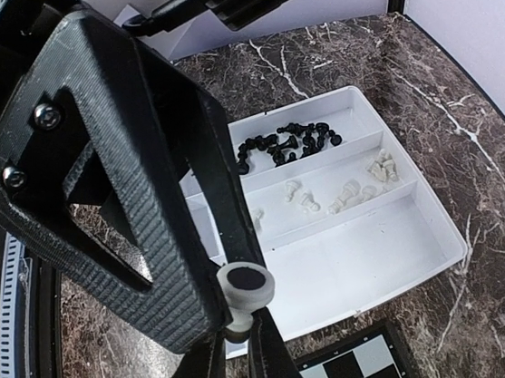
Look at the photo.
Relative to the end effector, the white tray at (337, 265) falls on the right.
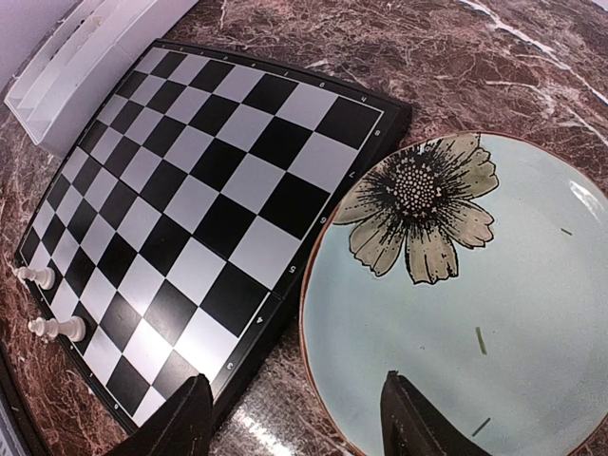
Relative to the end effector, the board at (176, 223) falls on the left.
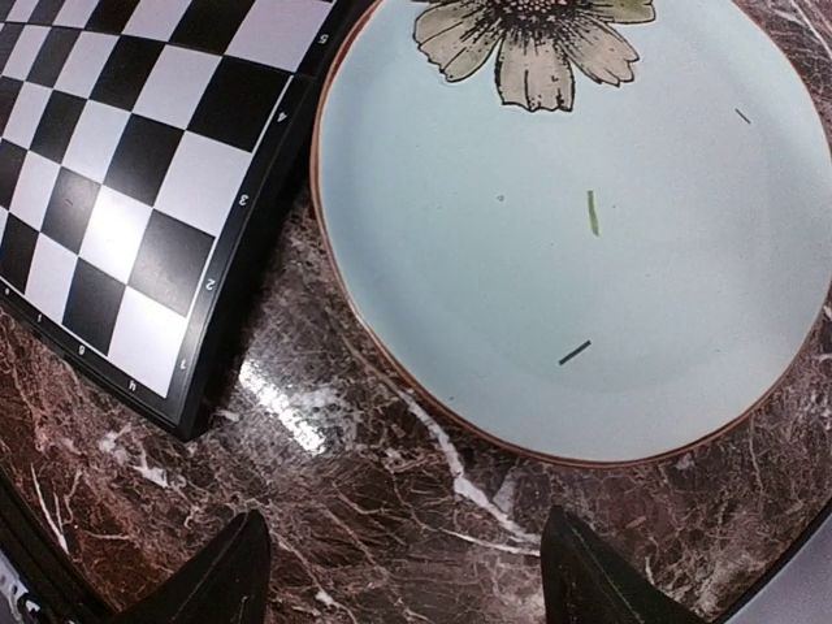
Relative to the end effector, the plate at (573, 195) falls on the right.
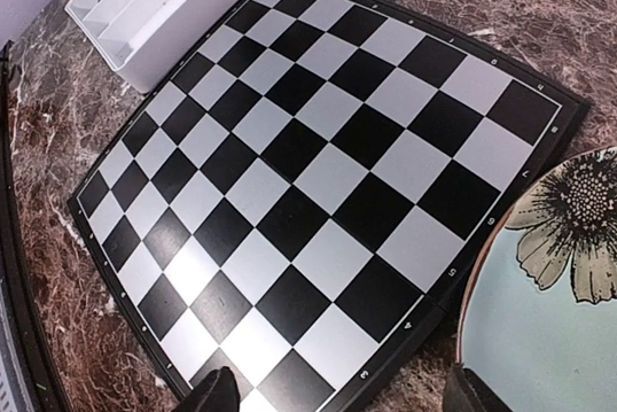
Relative to the end effector, the painted flower falls on the right.
